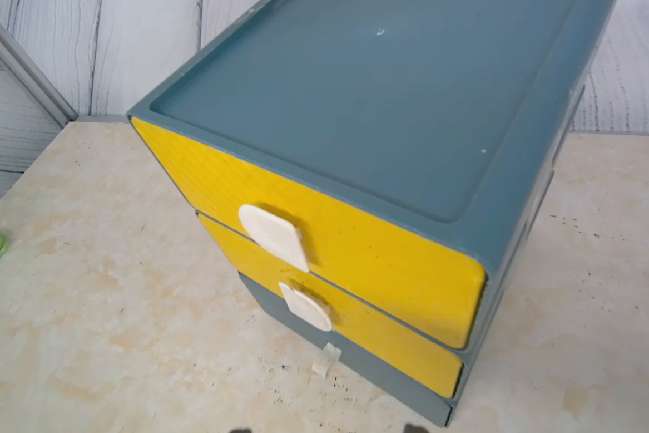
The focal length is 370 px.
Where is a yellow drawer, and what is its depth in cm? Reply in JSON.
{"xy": [405, 349], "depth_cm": 19.6}
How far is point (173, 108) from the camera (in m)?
0.179
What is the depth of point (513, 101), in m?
0.144
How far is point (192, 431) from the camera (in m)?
0.315
